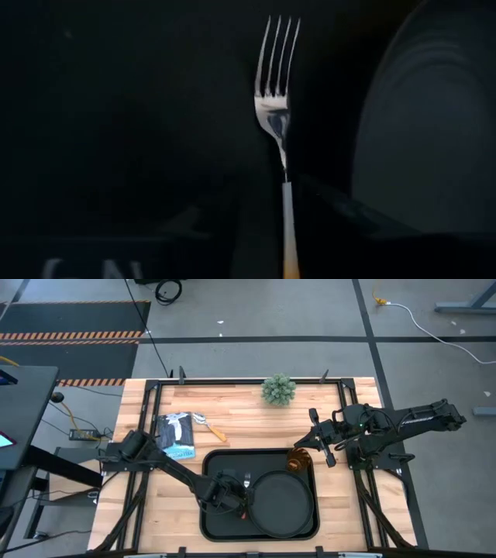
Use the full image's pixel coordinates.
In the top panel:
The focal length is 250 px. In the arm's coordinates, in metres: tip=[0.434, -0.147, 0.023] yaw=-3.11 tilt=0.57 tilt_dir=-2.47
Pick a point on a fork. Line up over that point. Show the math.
Fork: at (277, 116)
Spot straight below the gripper: (248, 177)
Error right in the picture ≈ 0.013 m
Error up in the picture ≈ 0.032 m
Picture right, in the arm's axes = (cos(yaw), sin(yaw)) = (cos(-3.11), sin(-3.11)) = (-1.000, -0.032)
Picture up, in the arm's axes = (-sin(yaw), cos(yaw)) = (0.032, -1.000)
Move = error right × picture right + error up × picture up = 0.013 × (-1.000, -0.032) + 0.032 × (0.032, -1.000) = (-0.012, -0.032) m
Goal = tip + move = (0.434, -0.147) + (-0.012, -0.032) = (0.422, -0.179) m
Distance to move = √((-0.012)² + (-0.032)²) = 0.034 m
Lined up already (within 0.02 m)? 0.034 ≥ 0.02, so no
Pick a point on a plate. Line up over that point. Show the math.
Plate: at (430, 123)
Spot straight below the gripper: (248, 177)
Error right in the picture ≈ 0.142 m
Error up in the picture ≈ 0.032 m
Picture right, in the arm's axes = (cos(yaw), sin(yaw)) = (cos(-3.11), sin(-3.11)) = (-1.000, -0.032)
Picture up, in the arm's axes = (-sin(yaw), cos(yaw)) = (0.032, -1.000)
Move = error right × picture right + error up × picture up = 0.142 × (-1.000, -0.032) + 0.032 × (0.032, -1.000) = (-0.141, -0.037) m
Goal = tip + move = (0.434, -0.147) + (-0.141, -0.037) = (0.293, -0.184) m
Distance to move = √((-0.141)² + (-0.037)²) = 0.146 m
Lined up already (within 0.02 m)? 0.146 ≥ 0.02, so no
